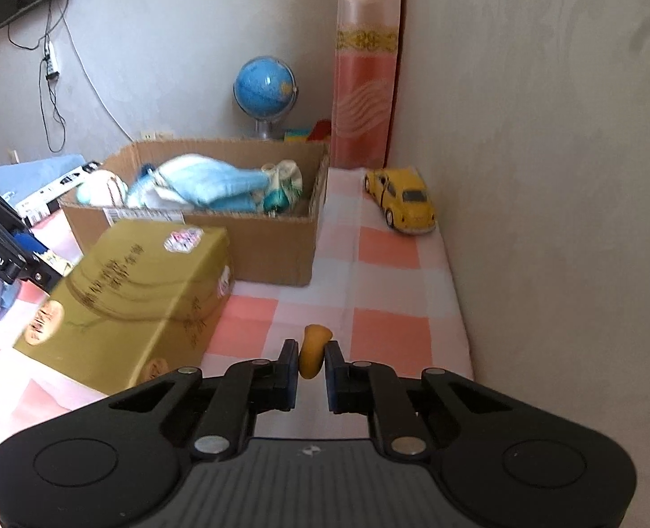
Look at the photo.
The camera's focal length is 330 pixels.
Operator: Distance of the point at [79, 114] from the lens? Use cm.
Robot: 112.9 cm.
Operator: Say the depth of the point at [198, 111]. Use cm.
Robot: 115.0 cm.
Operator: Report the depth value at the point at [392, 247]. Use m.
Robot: 0.304 m.
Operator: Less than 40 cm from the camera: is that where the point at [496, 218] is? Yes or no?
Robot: Yes.
